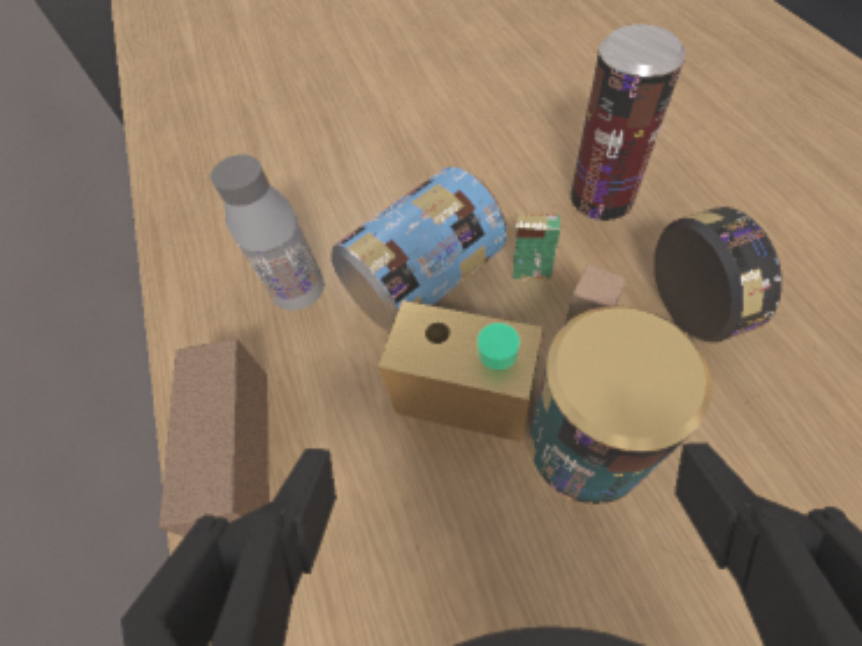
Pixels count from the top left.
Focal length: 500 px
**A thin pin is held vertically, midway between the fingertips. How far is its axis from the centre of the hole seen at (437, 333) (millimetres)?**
108

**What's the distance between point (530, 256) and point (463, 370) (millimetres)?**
129

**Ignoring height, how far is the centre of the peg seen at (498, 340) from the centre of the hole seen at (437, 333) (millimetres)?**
36

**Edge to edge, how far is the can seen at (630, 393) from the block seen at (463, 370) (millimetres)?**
4

